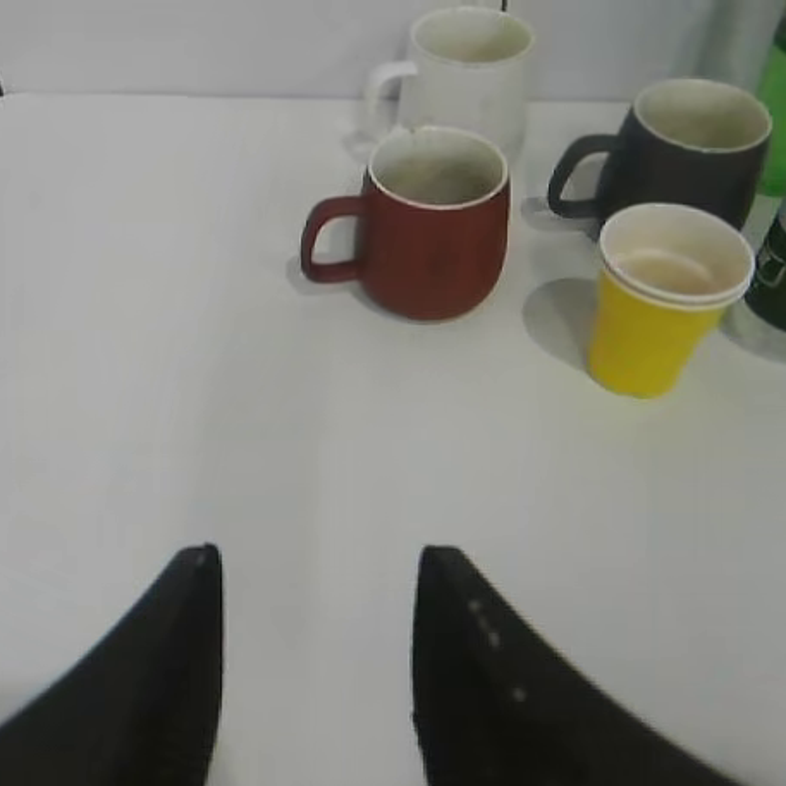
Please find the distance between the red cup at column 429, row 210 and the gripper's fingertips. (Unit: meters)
0.351 m
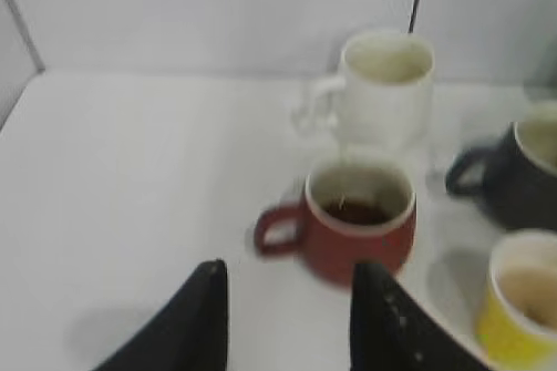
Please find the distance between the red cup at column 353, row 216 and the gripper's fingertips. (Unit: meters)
0.321 m
